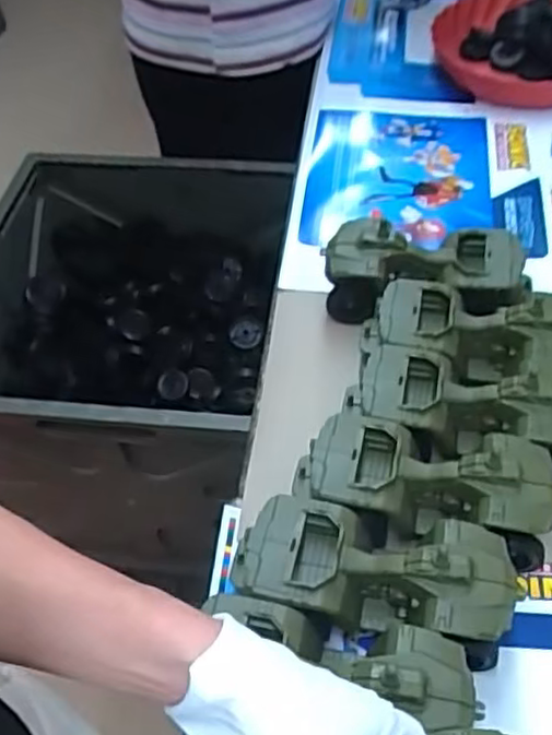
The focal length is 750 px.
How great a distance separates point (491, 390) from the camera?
0.566 m

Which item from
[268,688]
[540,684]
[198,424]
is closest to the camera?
[268,688]

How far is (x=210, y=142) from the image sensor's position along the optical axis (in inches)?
42.91

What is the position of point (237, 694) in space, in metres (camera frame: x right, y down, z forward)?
(-0.017, 0.140, 0.309)

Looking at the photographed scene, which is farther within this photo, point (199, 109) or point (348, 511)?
point (199, 109)

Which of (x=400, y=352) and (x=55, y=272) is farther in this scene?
(x=55, y=272)

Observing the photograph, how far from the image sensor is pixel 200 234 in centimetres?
105.5

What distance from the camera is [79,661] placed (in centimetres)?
32.7

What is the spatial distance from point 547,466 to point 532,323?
13.0 cm

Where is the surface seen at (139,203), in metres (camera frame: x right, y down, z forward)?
(-0.187, -0.222, 1.053)

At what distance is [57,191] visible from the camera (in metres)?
1.048

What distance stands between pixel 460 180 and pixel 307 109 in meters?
0.237

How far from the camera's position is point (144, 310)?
1048 mm

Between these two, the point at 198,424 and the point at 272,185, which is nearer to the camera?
the point at 198,424

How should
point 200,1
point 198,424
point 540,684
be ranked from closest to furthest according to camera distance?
point 540,684, point 198,424, point 200,1

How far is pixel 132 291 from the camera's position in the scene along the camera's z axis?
1053 millimetres

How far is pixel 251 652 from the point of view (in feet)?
1.069

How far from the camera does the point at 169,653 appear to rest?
31.9cm

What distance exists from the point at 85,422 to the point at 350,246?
0.307 metres

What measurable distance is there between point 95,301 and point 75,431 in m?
0.325

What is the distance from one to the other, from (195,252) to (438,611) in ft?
2.358

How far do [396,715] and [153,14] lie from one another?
2.877 ft

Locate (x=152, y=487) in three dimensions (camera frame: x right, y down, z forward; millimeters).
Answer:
(-137, 134, 824)
